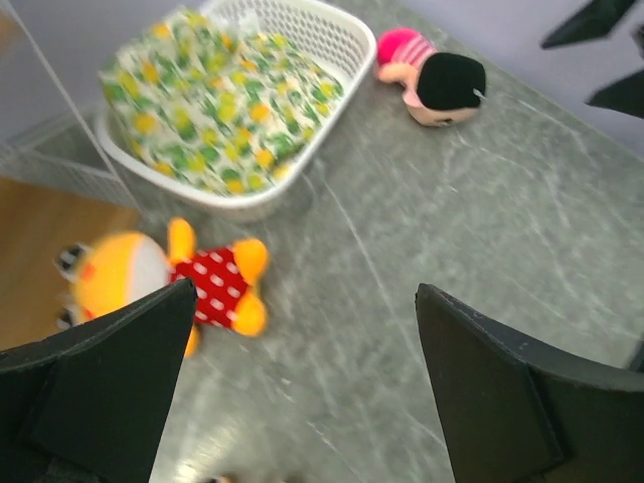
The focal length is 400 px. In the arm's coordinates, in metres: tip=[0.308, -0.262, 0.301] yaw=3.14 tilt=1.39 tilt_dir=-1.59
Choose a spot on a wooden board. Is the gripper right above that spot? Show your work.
Wooden board: at (43, 220)
Going straight down, the gripper lands at: (293, 397)
Offset right in the image ≈ -0.299 m
Offset up in the image ≈ 0.184 m
Image right, in the arm's axes = (cos(yaw), sin(yaw)) = (cos(3.14), sin(3.14)) = (-1.000, 0.002)
Image up, in the arm's axes = (-sin(yaw), cos(yaw)) = (-0.002, -1.000)
Move = offset right · image right + offset up · image up = -0.299 · (-1.000, 0.002) + 0.184 · (-0.002, -1.000) = (0.299, -0.185) m
Goal = tip + move = (0.308, -0.262) + (0.299, -0.185) = (0.607, -0.447) m
Distance to move = √(0.299² + (-0.185)²) = 0.352 m
Lined up (within 0.02 m)? 0.352 ≥ 0.02, so no
